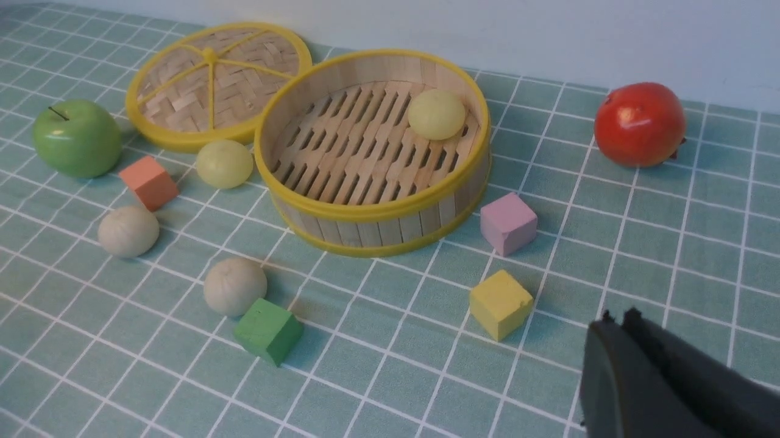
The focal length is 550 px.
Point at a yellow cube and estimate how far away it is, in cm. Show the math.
Pixel: (501, 304)
Edges: (481, 282), (520, 326)
Apparent size = √((520 − 481)² + (326 − 282)²) = 59 px
Real size ≈ 4.6 cm
Depth = focal length × real size / apparent size = 550 × 4.6 / 59 = 42.9 cm
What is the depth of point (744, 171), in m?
0.506
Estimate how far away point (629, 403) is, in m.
0.081
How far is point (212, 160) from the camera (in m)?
0.552
